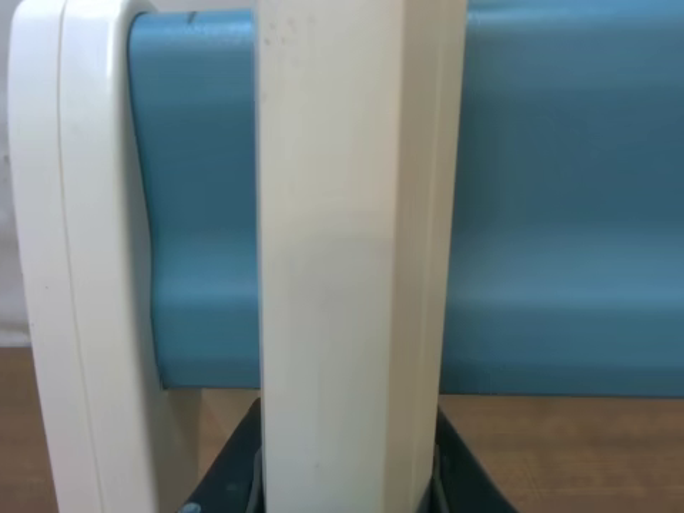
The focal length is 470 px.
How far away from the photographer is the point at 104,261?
8.2cm

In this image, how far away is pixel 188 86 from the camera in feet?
0.255

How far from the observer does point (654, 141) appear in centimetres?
7.7

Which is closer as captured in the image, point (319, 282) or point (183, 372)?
point (319, 282)

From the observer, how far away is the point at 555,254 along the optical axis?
0.272ft

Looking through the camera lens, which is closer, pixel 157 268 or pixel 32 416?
pixel 157 268

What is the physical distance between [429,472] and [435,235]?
0.037m

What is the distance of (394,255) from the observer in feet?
0.198

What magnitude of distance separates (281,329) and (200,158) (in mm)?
37

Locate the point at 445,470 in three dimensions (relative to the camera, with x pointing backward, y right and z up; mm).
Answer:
(-76, 17, -35)

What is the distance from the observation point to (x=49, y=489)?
316 mm

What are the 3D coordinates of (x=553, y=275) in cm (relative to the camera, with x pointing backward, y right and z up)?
(-8.3, 3.8, -0.3)

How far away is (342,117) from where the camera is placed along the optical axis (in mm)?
58

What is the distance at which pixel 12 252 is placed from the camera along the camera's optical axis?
40.7cm

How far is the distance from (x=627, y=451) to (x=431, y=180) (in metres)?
0.352

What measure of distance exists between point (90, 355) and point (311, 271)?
5.2 centimetres

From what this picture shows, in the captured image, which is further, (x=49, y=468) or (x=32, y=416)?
(x=32, y=416)

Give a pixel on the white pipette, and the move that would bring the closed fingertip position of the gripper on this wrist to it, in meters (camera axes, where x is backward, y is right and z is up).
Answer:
(351, 257), offset (0.037, 0.001, 0.035)
